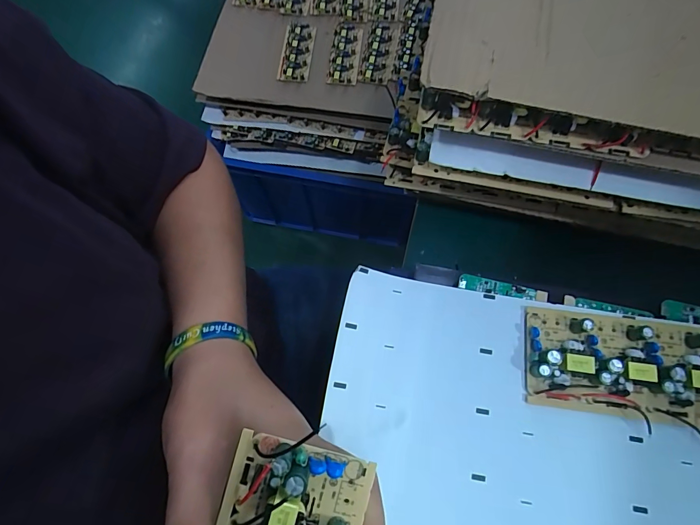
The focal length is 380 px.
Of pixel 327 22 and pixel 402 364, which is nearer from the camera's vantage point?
pixel 402 364

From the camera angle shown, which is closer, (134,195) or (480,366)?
(480,366)

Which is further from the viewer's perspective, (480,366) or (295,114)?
(295,114)

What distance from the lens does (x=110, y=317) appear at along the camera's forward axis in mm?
212

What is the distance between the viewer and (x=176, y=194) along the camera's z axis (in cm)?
30.9

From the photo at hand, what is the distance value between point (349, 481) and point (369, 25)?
86.2cm

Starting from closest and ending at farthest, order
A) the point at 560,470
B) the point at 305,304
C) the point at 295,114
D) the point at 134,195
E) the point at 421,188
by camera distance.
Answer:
the point at 560,470 → the point at 134,195 → the point at 421,188 → the point at 305,304 → the point at 295,114

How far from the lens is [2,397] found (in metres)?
0.17

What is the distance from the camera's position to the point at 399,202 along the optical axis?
0.85m

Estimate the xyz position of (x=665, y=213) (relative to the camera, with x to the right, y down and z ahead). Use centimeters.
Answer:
(21.2, -3.3, 25.7)

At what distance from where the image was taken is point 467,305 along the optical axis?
0.844 feet

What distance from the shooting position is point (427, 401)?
0.24 metres

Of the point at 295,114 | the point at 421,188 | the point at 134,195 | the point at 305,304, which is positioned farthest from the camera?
the point at 295,114

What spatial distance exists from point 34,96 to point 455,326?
0.27 metres

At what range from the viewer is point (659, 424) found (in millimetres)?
228

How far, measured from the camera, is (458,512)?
8.68 inches

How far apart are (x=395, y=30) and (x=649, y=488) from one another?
84.0 centimetres

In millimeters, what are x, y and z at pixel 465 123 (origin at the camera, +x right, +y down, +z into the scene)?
(71, -85, 235)

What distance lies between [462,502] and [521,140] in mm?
217

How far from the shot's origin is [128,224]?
0.27m

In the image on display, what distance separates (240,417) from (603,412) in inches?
8.33

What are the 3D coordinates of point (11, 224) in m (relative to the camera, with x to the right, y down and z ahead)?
(-0.153, -0.017, 0.173)

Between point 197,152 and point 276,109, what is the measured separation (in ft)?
1.61
